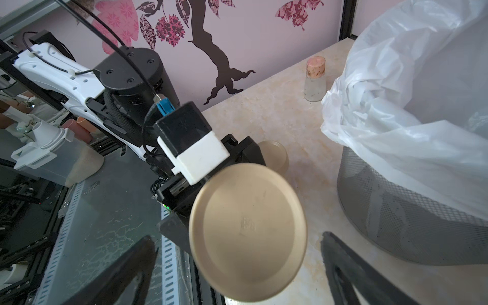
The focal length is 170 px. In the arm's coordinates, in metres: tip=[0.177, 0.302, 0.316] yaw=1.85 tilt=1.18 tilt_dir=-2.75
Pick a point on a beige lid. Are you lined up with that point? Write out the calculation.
Beige lid: pixel (248, 226)
Going straight down, the gripper lands at: (247, 252)
Gap right in the image ≈ 0.002 m
Gap up in the image ≈ 0.014 m
Image right, in the arm's axes = (cos(yaw), sin(yaw)) = (cos(1.85), sin(1.85)) = (-0.276, 0.961)
Image up, in the arm's axes = (-sin(yaw), cos(yaw)) = (-0.961, -0.276)
Move = gap right · image right + gap up · image up = 0.002 · (-0.276, 0.961) + 0.014 · (-0.961, -0.276) = (-0.014, -0.002) m
New position = tip + move = (0.177, 0.302) + (-0.014, -0.002) = (0.163, 0.300) m
Length of the move = √((-0.014)² + (-0.002)²) = 0.014 m
Lined up (within 0.02 m)? 0.014 < 0.02, so yes
